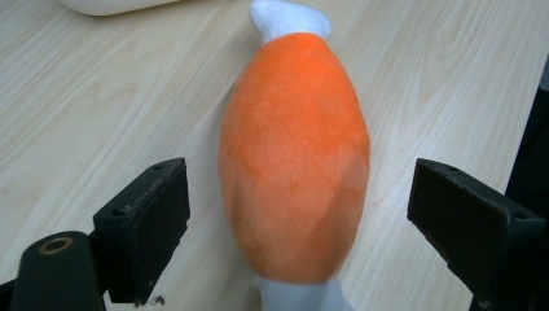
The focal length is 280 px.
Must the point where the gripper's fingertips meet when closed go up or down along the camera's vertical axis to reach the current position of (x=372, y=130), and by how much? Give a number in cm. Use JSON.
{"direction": "up", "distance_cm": 2.4}

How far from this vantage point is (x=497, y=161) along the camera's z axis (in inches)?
7.13

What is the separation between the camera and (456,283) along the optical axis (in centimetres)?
15.9

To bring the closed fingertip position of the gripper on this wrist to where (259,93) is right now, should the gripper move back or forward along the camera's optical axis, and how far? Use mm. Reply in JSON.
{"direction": "forward", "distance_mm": 21}

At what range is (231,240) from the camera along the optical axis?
0.522 feet

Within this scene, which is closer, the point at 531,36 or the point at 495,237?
the point at 495,237

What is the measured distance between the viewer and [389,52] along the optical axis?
0.200 metres

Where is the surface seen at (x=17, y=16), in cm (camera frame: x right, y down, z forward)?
(-17.6, -9.5, 19.2)

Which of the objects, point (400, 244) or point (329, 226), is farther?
point (400, 244)

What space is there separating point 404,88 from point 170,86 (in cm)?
15.8

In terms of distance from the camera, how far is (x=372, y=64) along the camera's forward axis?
19.6 cm

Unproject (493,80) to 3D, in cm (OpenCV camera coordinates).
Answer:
(15.6, -5.3, 19.8)

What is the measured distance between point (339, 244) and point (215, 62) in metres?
0.139

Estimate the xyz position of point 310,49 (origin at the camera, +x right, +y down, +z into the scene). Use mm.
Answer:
(18, -54, 144)

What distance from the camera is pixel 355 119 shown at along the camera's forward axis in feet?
0.445

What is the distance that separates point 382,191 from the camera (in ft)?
0.562

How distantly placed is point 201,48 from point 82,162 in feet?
0.342

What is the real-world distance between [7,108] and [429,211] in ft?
0.772

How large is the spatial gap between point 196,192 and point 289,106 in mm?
78

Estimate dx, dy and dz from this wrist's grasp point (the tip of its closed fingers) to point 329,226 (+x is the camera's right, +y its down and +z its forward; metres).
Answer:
(0.014, 0.023, 0.007)

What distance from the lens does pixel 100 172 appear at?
165 mm

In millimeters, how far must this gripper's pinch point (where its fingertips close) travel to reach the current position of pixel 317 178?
12

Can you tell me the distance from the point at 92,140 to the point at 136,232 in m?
0.135

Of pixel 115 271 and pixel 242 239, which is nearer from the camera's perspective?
pixel 115 271

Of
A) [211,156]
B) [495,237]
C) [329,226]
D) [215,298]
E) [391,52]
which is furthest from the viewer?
[391,52]

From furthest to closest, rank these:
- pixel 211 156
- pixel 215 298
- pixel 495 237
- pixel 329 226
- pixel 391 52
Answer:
pixel 391 52, pixel 211 156, pixel 215 298, pixel 329 226, pixel 495 237

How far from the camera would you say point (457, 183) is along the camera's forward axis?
0.076m
